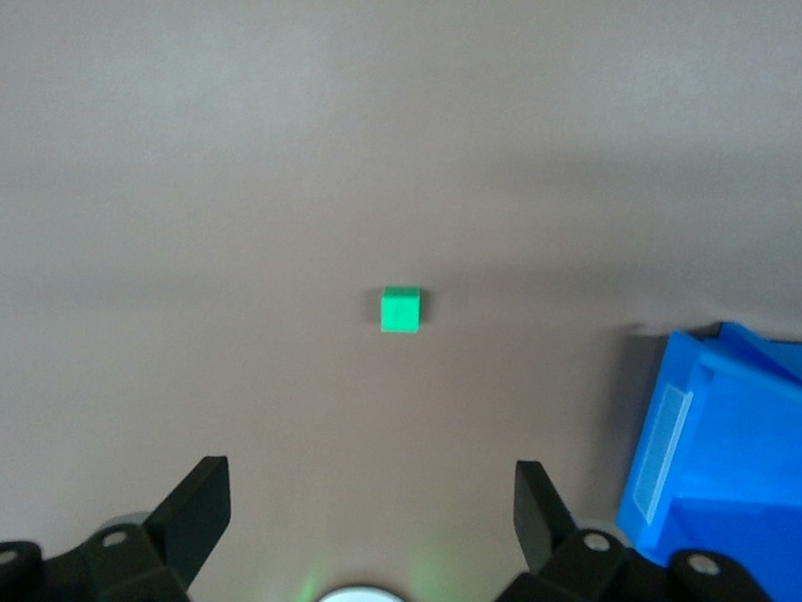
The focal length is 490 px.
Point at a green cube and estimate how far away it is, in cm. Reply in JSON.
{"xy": [399, 310], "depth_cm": 45.2}
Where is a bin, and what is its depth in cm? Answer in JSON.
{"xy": [727, 465], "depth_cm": 52.7}
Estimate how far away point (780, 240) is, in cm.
44.1
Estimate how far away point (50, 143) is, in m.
0.434
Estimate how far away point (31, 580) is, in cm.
9.7
